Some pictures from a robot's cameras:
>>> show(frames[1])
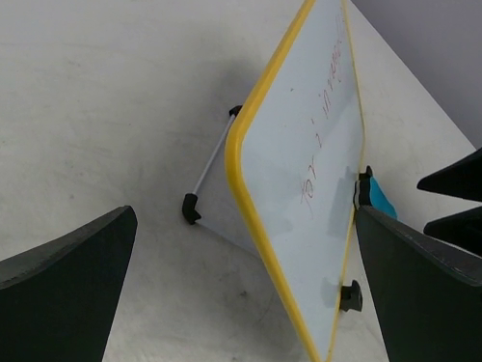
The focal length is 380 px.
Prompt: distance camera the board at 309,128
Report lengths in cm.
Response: 26 cm.

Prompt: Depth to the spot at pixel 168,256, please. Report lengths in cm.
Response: 29 cm.

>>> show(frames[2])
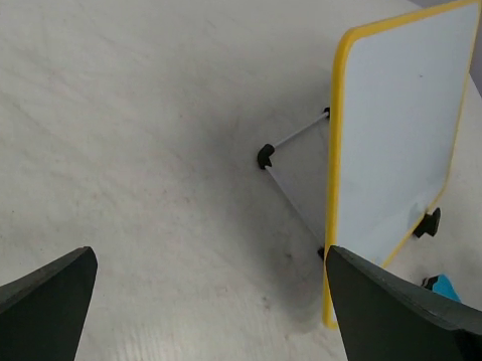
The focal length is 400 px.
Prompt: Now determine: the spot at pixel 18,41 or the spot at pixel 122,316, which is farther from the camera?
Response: The spot at pixel 18,41.

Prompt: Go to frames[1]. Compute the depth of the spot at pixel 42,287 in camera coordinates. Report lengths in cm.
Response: 9 cm.

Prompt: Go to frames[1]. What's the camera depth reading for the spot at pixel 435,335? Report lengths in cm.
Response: 9 cm.

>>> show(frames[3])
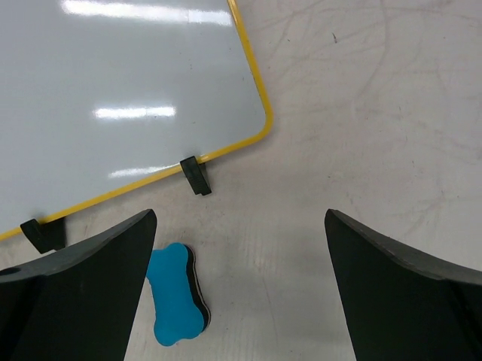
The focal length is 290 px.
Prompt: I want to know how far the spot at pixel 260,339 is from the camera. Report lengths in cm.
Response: 23 cm.

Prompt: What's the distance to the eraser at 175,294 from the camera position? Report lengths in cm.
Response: 22 cm.

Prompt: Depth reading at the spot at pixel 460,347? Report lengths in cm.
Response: 6 cm.

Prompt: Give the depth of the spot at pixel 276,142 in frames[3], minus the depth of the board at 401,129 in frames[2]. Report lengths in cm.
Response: -4 cm.

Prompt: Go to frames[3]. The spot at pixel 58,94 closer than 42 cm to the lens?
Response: Yes.

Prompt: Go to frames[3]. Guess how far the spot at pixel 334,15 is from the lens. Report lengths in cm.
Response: 30 cm.

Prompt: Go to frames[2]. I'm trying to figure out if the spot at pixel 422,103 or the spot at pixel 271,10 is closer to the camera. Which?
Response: The spot at pixel 422,103.

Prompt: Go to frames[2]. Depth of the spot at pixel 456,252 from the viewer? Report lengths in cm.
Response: 51 cm.

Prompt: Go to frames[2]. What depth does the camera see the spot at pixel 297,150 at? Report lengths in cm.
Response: 41 cm.

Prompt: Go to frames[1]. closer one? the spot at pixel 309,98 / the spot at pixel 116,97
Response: The spot at pixel 309,98.

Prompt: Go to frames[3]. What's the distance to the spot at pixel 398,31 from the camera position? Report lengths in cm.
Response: 28 cm.

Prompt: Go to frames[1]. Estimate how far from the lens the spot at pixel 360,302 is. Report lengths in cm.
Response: 32 cm.

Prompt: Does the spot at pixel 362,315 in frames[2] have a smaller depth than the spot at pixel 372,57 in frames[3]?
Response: Yes.

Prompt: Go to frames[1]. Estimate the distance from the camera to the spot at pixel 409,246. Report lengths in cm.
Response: 10 cm.

